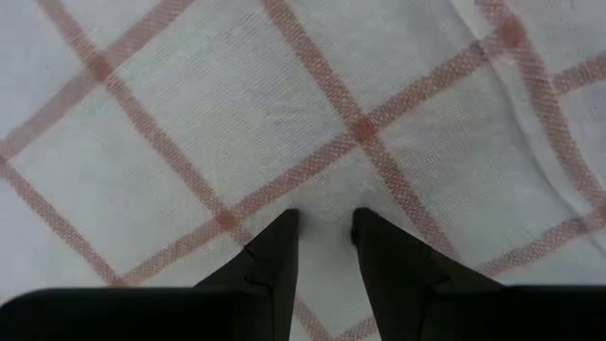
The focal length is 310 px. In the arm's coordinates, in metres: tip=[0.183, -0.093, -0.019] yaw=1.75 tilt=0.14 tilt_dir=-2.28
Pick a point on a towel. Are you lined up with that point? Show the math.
Towel: pixel (327, 203)
Going straight down, the gripper lands at: (331, 223)
Offset right in the image ~ -0.001 m
Offset up in the image ~ 0.009 m
Image right, in the arm's axes = (cos(yaw), sin(yaw)) = (cos(1.75), sin(1.75)) = (-0.178, 0.984)
Image up, in the arm's axes = (-sin(yaw), cos(yaw)) = (-0.984, -0.178)
Move = offset right * image right + offset up * image up = -0.001 * (-0.178, 0.984) + 0.009 * (-0.984, -0.178) = (-0.009, -0.003) m
Goal = tip + move = (0.183, -0.093) + (-0.009, -0.003) = (0.174, -0.096) m
Distance to move = sqrt((-0.009)**2 + (-0.003)**2) = 0.009 m
Lined up (within 0.02 m)? 0.009 < 0.02, so yes
